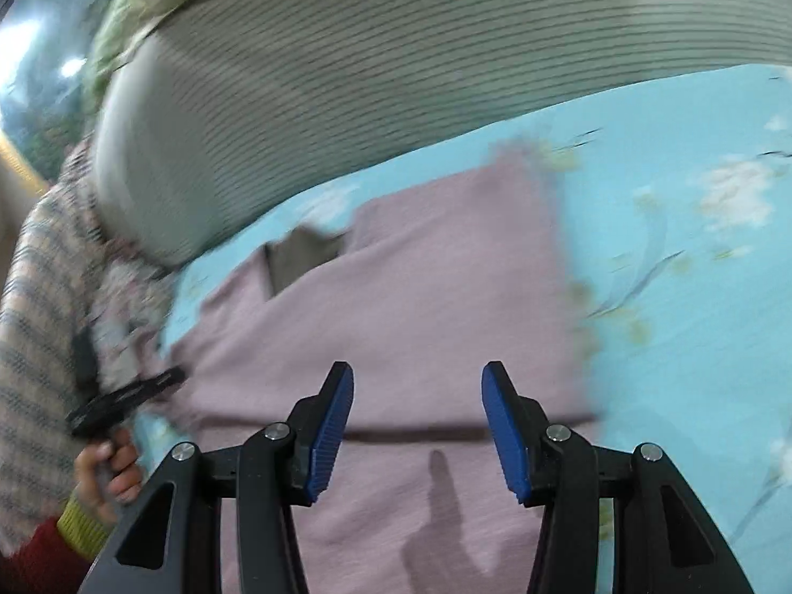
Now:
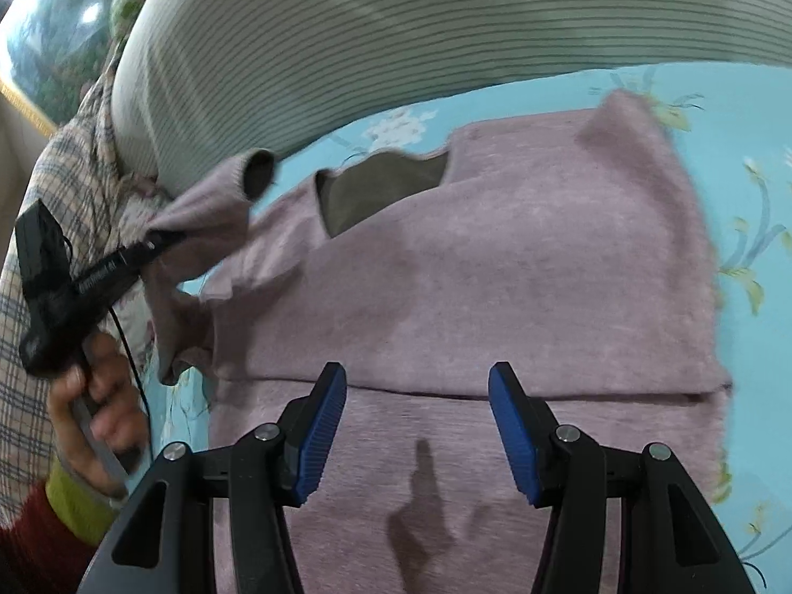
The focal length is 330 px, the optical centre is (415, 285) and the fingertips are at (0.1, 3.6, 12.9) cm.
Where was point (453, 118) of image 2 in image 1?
[370, 190]
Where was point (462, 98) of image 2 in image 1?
[381, 167]
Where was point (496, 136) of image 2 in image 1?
[397, 205]
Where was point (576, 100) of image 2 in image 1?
[474, 159]
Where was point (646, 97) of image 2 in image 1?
[537, 144]
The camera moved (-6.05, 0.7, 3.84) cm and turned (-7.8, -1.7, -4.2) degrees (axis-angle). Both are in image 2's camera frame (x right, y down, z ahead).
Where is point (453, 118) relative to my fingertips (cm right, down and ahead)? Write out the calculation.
Same point in image 1: (370, 190)
Lens distortion: too large to triangulate
Depth ≈ 25.7 cm
Right of the camera ≈ 3.2 cm
Down from the camera ≈ -14.4 cm
Offset = (right, down, depth) − fingertips = (3.2, -14.4, 25.7) − (0.1, 3.6, 12.9) = (3.1, -18.0, 12.8) cm
Between the fingers? no
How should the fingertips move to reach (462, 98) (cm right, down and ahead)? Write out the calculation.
Same point in image 1: (381, 167)
Lens distortion: too large to triangulate
Depth ≈ 26.2 cm
Right of the camera ≈ 4.2 cm
Down from the camera ≈ -17.0 cm
Offset = (right, down, depth) − fingertips = (4.2, -17.0, 26.2) − (0.1, 3.6, 12.9) = (4.1, -20.6, 13.3) cm
Between the fingers? no
